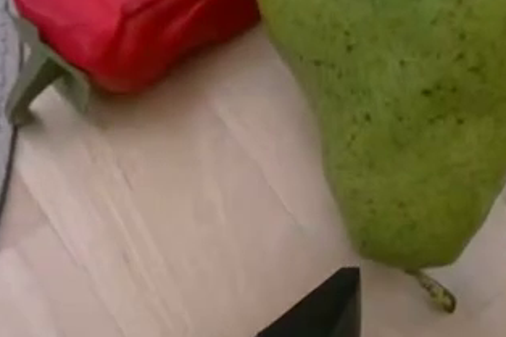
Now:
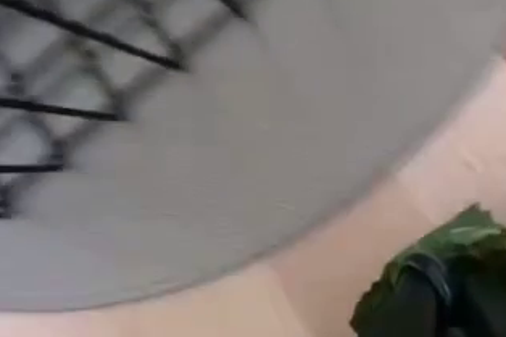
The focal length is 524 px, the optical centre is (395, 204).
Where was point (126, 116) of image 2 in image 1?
out of view
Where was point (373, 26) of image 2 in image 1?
out of view
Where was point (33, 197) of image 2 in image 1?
out of view
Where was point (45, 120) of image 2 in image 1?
out of view
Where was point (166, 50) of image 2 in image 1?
out of view
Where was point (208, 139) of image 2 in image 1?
out of view
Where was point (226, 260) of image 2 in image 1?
out of view
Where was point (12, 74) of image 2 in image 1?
out of view
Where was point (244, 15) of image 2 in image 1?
out of view
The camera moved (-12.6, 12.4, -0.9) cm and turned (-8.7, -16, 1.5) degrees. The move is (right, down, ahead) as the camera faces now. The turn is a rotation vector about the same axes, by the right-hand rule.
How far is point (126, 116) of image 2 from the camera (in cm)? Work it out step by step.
In image 1: out of view, so can't triangulate
Depth by eye: about 16.8 cm
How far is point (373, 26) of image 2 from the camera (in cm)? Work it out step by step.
In image 1: out of view, so can't triangulate
Depth by eye: about 15.8 cm
